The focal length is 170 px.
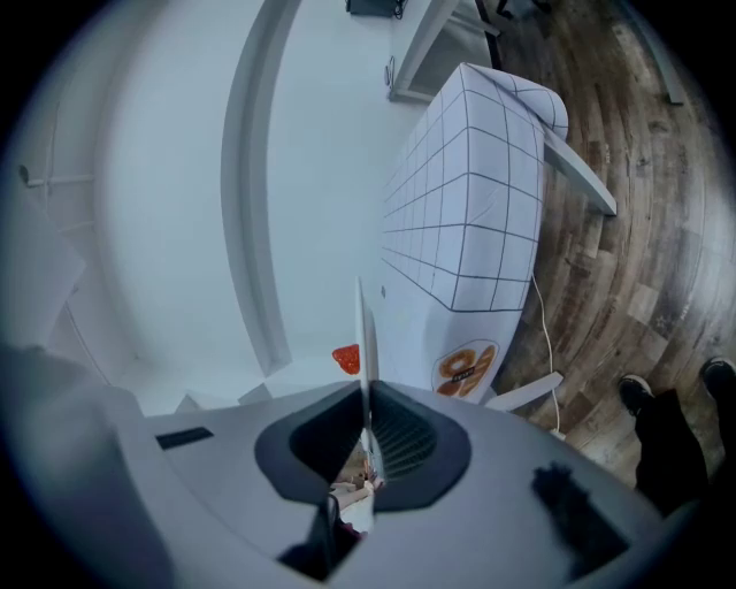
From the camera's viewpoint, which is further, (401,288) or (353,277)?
(353,277)

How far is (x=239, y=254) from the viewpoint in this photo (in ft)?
2.44

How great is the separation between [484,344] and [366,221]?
725mm

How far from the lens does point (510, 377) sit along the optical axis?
0.77 metres

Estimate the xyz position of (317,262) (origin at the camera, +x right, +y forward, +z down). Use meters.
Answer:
(-0.265, 0.854, -0.160)

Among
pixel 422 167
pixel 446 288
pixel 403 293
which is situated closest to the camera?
pixel 446 288

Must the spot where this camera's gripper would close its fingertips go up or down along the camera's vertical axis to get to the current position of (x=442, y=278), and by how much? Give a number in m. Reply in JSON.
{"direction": "up", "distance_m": 0.077}

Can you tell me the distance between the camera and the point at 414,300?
377 mm

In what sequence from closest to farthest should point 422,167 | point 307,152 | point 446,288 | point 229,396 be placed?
point 446,288 → point 422,167 → point 307,152 → point 229,396

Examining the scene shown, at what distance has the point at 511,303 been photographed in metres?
0.23

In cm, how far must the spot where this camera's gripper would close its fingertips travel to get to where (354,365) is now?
5.4

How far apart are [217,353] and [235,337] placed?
24.7cm

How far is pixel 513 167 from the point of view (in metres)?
0.17

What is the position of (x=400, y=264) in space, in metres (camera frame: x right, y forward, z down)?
(0.087, 0.483, -0.086)

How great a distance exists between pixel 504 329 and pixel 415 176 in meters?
0.36

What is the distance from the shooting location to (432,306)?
0.29m

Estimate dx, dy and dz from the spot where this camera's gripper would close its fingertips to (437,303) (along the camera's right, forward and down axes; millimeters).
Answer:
(118, 167, -39)

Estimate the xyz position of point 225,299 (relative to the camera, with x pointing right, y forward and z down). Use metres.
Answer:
(-0.736, 0.738, 0.027)

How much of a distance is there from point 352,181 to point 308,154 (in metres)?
0.24

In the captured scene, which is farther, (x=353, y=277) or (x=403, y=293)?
(x=353, y=277)

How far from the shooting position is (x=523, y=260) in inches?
8.38

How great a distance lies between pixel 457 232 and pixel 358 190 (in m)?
0.68

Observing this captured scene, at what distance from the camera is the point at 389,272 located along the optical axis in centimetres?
63.0

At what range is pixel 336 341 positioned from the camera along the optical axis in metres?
1.05

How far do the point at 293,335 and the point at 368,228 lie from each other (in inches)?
30.30

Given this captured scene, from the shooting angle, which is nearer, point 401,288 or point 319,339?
point 401,288

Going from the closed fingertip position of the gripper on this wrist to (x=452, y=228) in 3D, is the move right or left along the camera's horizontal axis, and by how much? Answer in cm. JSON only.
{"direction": "right", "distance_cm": 12.2}
